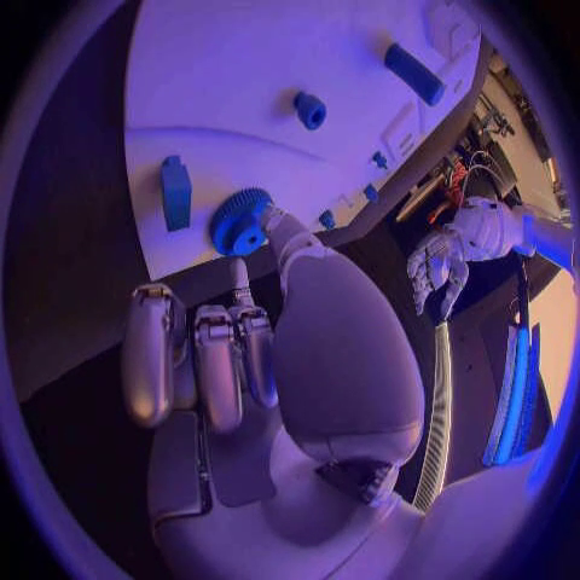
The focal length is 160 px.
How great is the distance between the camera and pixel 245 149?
8.3 cm

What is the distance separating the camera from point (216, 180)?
0.091 metres

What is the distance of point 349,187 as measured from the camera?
214 mm

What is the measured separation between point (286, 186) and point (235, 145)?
0.071 meters

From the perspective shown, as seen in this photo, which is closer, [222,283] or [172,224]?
[172,224]

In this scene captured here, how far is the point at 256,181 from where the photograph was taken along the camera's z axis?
0.114m

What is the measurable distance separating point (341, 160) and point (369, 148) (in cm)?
5.0

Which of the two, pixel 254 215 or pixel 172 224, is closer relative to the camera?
pixel 172 224

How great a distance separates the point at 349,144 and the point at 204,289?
228 millimetres

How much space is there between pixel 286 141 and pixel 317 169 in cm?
6.3

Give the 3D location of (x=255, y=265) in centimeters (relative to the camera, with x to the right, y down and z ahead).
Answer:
(-5.0, -3.2, 26.7)

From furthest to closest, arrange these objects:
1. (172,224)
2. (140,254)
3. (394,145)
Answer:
1. (394,145)
2. (140,254)
3. (172,224)

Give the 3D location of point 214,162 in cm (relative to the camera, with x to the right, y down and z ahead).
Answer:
(-4.1, -5.9, 7.8)

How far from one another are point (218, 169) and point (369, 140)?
0.160 meters

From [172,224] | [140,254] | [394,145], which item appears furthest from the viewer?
[394,145]

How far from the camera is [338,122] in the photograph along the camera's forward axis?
0.094 meters

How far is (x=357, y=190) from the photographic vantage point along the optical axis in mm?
235

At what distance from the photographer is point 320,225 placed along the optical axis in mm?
274

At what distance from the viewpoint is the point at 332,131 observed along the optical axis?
0.326 feet

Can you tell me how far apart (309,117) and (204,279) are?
7.29 inches

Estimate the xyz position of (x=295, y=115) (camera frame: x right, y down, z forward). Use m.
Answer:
(0.006, -0.081, 0.074)

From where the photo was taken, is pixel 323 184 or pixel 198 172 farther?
pixel 323 184

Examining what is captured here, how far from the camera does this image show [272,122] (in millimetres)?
71
